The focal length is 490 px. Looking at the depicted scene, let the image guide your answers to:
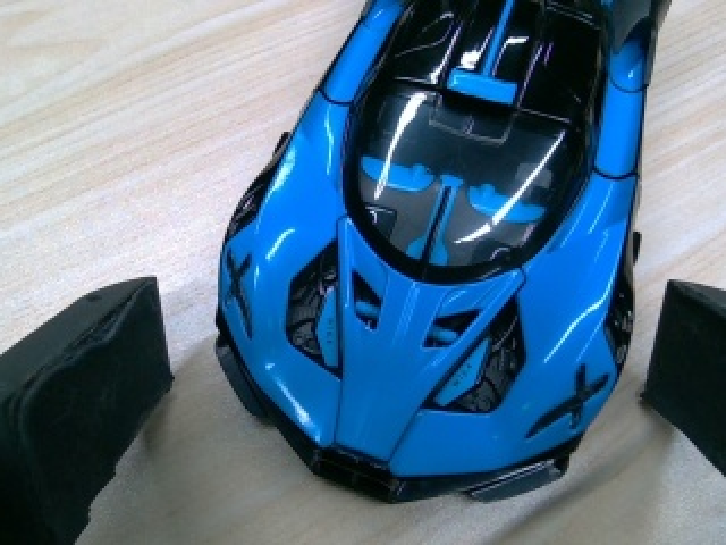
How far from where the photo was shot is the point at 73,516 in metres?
0.06

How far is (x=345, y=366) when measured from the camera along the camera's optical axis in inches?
3.24

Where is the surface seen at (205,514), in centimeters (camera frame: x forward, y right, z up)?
(8.9, -2.9, -4.4)

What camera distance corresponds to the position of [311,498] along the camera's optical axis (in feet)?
0.30

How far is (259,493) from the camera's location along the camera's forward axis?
3.59 inches

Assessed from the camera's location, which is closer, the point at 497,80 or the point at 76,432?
the point at 76,432

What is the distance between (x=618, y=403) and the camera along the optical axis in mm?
99

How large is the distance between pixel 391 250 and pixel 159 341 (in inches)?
1.66

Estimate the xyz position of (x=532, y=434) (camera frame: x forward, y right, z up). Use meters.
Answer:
(0.080, 0.027, -0.026)

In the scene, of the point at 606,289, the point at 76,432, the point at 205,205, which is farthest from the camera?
the point at 205,205

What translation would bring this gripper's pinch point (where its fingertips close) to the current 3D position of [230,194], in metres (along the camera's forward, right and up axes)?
(0.004, -0.041, 0.026)

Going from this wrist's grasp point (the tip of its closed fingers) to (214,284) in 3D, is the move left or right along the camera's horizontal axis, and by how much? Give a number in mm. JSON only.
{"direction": "left", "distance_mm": 42}

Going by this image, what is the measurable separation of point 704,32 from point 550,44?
0.278 feet

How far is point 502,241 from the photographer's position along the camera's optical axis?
0.279 feet

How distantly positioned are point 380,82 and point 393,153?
1.5 cm

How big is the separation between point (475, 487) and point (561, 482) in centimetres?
2.1

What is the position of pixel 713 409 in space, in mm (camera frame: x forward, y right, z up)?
(73, 52, -21)

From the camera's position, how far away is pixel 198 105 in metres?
0.13

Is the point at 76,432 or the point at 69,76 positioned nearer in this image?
the point at 76,432

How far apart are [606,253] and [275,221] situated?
0.191 ft

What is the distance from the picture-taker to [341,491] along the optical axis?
0.09 metres

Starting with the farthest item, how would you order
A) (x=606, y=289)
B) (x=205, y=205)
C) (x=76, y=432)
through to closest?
(x=205, y=205)
(x=606, y=289)
(x=76, y=432)

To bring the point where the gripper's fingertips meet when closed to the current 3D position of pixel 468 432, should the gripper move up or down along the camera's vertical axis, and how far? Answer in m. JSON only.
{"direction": "down", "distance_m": 0.018}

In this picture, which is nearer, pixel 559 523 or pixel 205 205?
pixel 559 523

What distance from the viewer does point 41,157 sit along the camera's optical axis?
0.400 ft

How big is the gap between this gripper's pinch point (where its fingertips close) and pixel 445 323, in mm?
32

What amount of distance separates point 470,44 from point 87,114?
99mm
